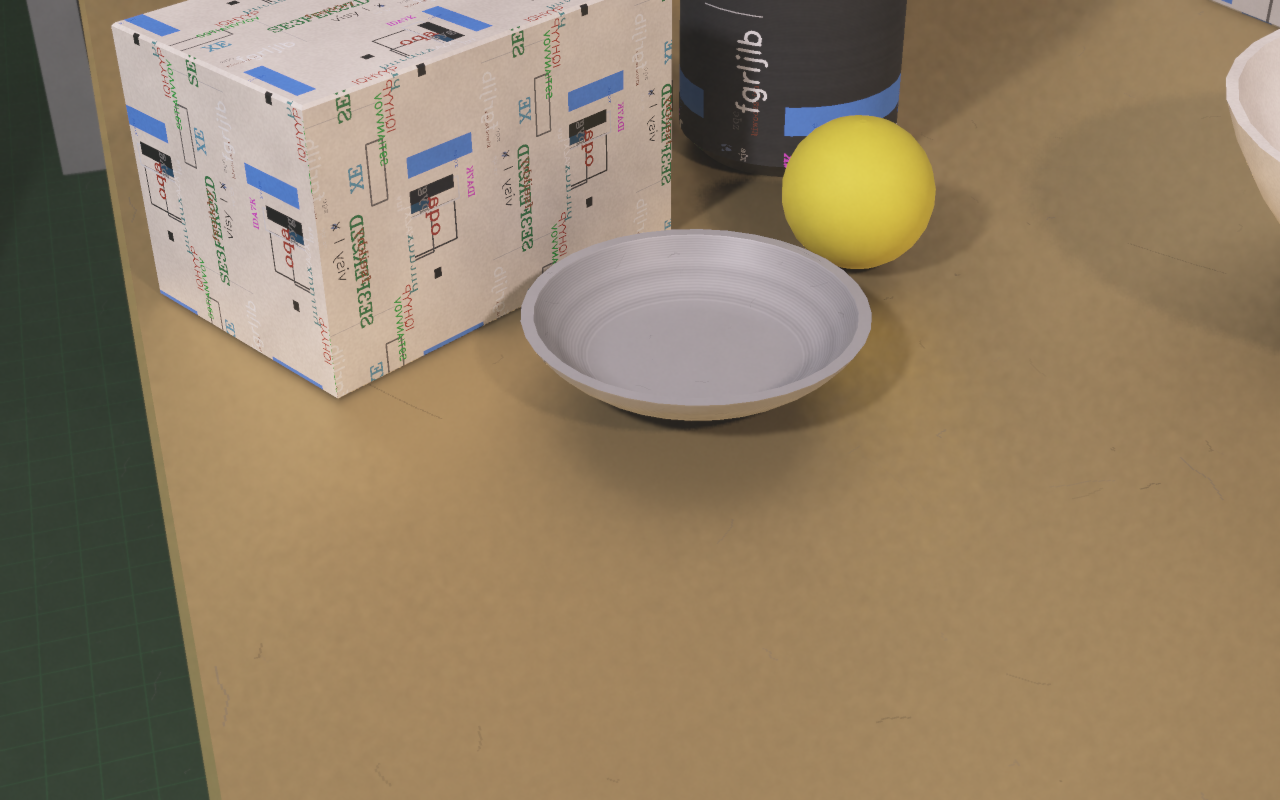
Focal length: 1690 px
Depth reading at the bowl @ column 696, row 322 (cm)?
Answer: 41.7 centimetres.
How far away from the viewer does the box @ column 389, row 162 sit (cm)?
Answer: 37.9 centimetres.
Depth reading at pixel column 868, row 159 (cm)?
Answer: 42.2 centimetres.
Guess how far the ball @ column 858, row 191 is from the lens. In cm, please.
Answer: 42.2 centimetres.
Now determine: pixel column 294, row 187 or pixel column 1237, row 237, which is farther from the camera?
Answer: Pixel column 1237, row 237.
